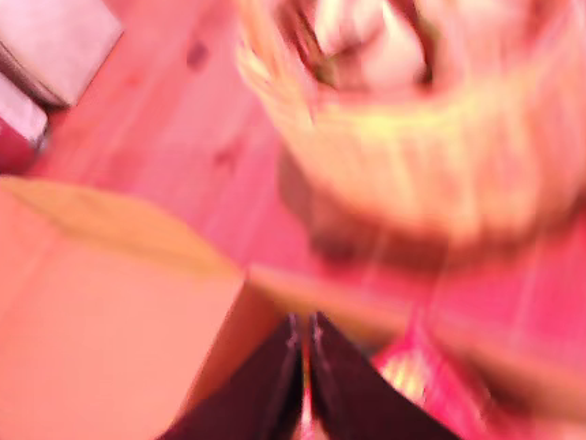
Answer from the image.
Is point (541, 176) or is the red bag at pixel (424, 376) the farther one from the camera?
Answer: point (541, 176)
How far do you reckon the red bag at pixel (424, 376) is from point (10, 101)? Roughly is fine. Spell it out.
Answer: forty-eight centimetres
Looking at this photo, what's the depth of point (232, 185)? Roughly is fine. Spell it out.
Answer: forty-eight centimetres
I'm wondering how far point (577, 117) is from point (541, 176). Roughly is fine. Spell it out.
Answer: four centimetres
